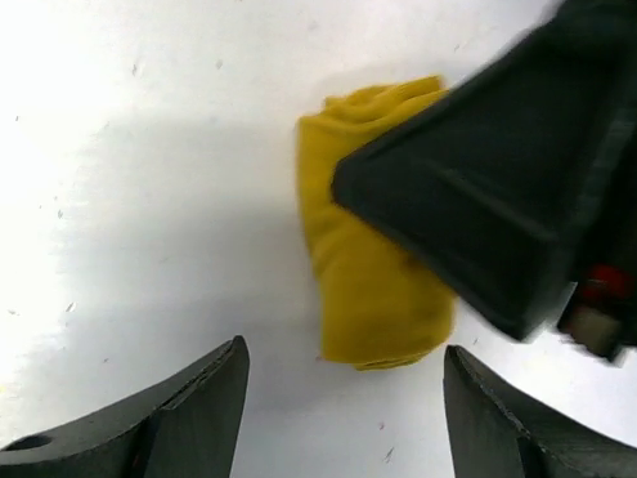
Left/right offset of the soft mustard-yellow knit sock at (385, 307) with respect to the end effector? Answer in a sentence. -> I need to move sideways to line up with the soft mustard-yellow knit sock at (385, 307), and the move is 1.2 centimetres to the right.
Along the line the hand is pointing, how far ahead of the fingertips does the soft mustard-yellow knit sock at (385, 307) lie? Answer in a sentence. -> The axial distance from the jaws to the soft mustard-yellow knit sock at (385, 307) is 1.5 centimetres.
